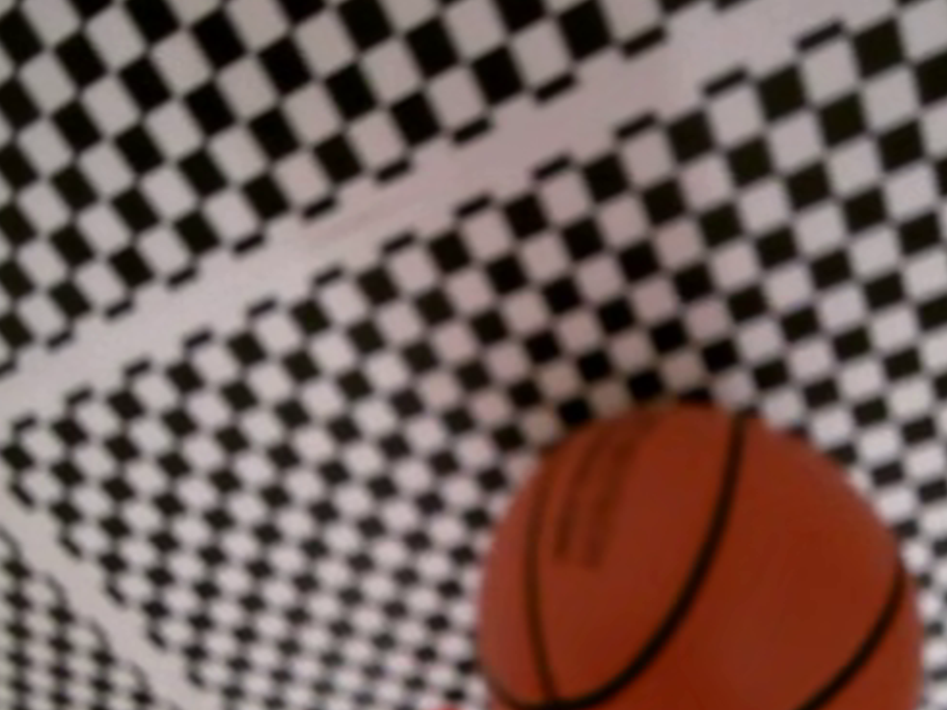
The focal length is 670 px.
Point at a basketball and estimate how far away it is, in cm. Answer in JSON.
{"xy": [701, 633], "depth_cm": 6.6}
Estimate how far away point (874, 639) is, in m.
0.07
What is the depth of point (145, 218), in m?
0.10
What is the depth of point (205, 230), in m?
0.10
